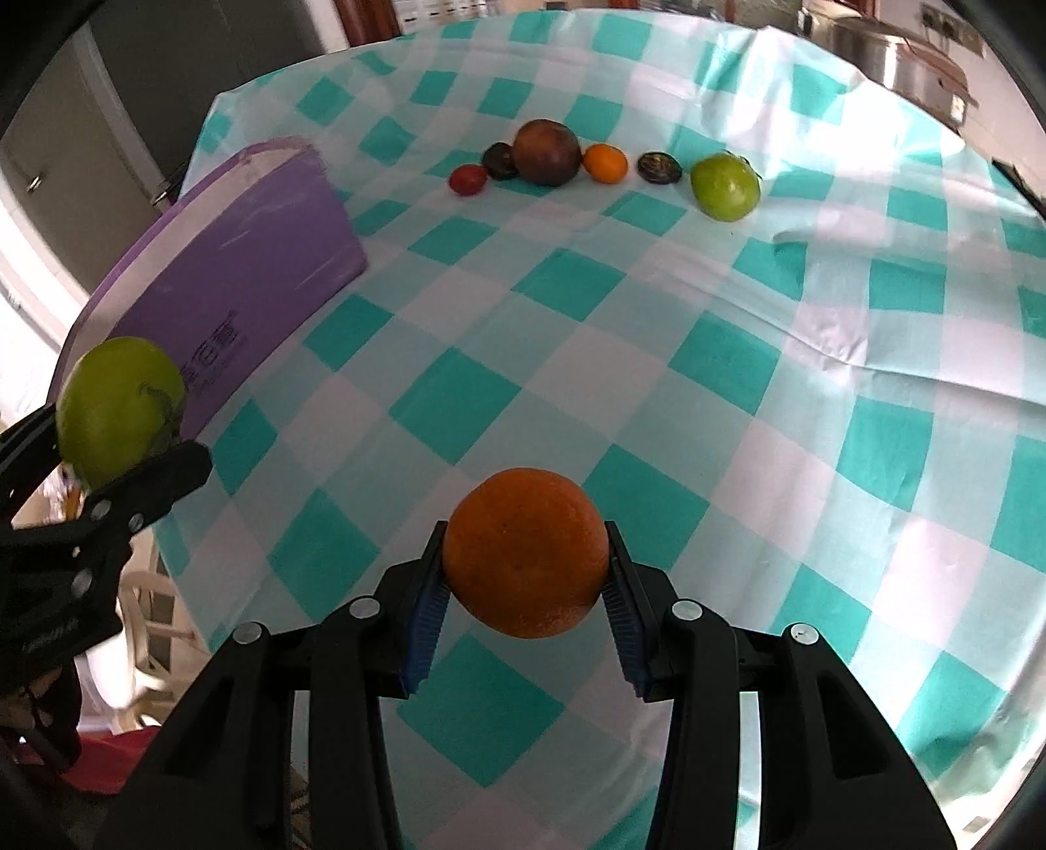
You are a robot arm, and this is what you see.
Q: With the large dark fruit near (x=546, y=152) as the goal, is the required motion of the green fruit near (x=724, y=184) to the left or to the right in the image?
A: Left
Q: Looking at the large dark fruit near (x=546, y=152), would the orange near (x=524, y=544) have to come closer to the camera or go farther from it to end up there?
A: Farther
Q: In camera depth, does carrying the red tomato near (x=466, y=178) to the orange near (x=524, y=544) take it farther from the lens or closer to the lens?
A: Closer
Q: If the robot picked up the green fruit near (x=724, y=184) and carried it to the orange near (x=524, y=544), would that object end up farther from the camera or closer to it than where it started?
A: Closer
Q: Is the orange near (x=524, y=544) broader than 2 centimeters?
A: Yes
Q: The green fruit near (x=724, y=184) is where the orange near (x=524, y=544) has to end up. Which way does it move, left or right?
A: Right
